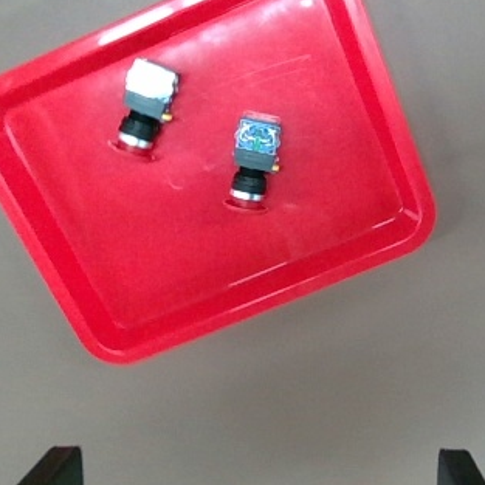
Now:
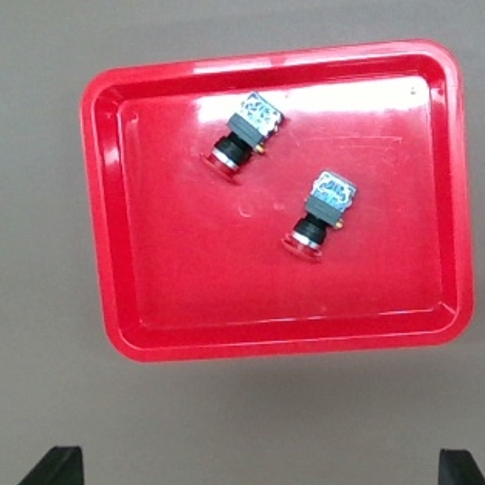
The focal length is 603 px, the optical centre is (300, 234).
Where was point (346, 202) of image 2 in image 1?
[274, 143]
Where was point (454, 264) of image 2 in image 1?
[403, 168]
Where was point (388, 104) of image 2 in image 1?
[284, 23]
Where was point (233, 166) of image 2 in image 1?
[145, 145]
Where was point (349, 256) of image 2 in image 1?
[296, 193]
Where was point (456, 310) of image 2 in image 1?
[419, 213]
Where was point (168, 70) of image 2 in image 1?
[38, 66]
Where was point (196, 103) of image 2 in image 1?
[82, 90]
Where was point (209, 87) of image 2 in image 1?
[90, 68]
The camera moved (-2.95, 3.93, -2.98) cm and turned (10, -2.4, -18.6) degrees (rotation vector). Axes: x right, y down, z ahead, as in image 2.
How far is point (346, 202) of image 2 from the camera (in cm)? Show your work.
In image 1: (274, 143)
Lens distortion: small
With the camera's turn undone = (274, 143) rotated by (-10, 2.4, 18.6) degrees = (312, 248)
Parallax in y = 248 - 202 = 46 px
Pixels from centre = 248 - 234 = 14 px
Depth = (focal length * move down - pixels from centre * move ahead) / parallax = (603 * 3.93 - 14 * (-2.98)) / 46 = (2369.79 - (-41.72)) / 46 = 2411.51 / 46 = 52.4 cm
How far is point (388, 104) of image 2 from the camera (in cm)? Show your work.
In image 1: (284, 23)
Lens distortion: small
With the camera's turn undone = (284, 23) rotated by (-10, 2.4, 18.6) degrees = (358, 143)
Parallax in y = 143 - 104 = 39 px
Pixels from centre = 143 - 234 = -91 px
Depth = (focal length * move down - pixels from centre * move ahead) / parallax = (603 * 3.93 - (-91) * (-2.98)) / 39 = (2369.79 - 271.18) / 39 = 2098.61 / 39 = 53.8 cm
